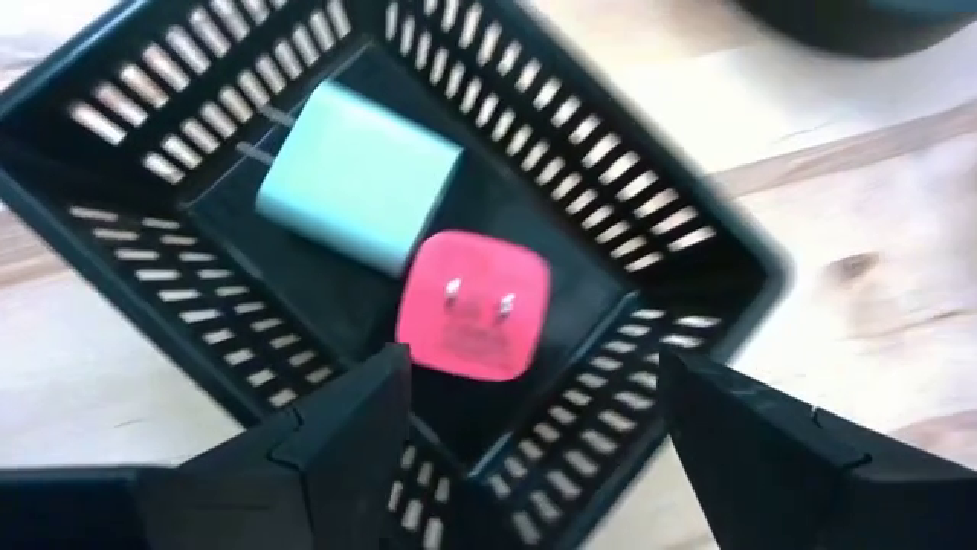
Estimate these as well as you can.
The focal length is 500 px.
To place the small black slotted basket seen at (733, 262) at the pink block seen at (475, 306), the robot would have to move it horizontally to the left in the image.
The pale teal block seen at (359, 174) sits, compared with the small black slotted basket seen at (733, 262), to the left in the photo.
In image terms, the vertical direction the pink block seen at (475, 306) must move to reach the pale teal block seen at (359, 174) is up.
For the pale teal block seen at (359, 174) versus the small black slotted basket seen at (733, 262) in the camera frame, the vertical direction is up.
